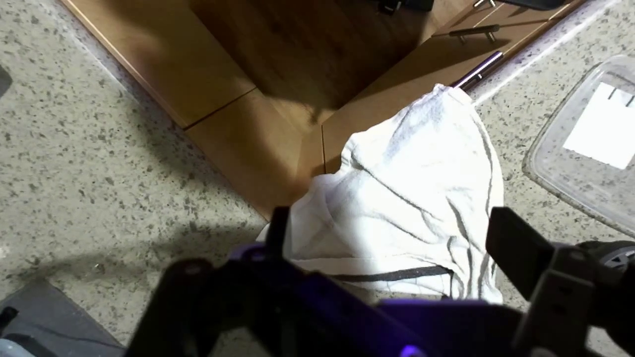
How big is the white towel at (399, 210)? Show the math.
Real size ≈ 24.5 cm
Edges: (391, 291), (412, 103)
Size in the image = √((412 − 391)² + (291 − 103)²) = 189 px
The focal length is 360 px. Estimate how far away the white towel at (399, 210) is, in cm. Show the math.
Depth = focal length × real size ÷ size in the image = 360 × 24.5 ÷ 189 = 46.7 cm
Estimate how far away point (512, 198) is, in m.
0.453
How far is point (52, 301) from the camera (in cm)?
47.8
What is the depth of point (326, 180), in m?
0.456
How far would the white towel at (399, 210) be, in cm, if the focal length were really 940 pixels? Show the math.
Depth = focal length × real size ÷ size in the image = 940 × 24.5 ÷ 189 = 121.9 cm
